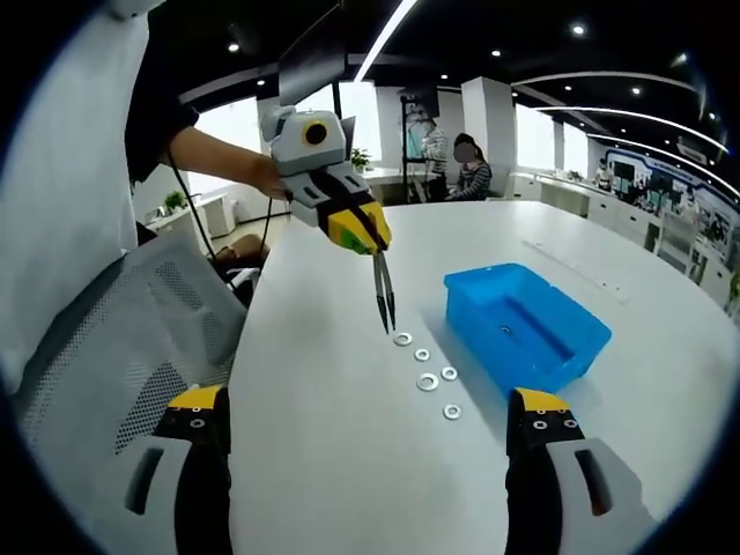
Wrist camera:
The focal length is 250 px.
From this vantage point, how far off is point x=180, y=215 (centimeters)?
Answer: 227.5
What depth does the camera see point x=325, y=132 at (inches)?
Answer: 8.2
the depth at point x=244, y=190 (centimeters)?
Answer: 381.3
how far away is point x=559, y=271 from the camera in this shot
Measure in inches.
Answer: 13.9
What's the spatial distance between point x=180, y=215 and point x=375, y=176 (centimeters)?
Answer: 241.0
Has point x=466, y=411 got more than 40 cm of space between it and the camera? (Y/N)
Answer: N
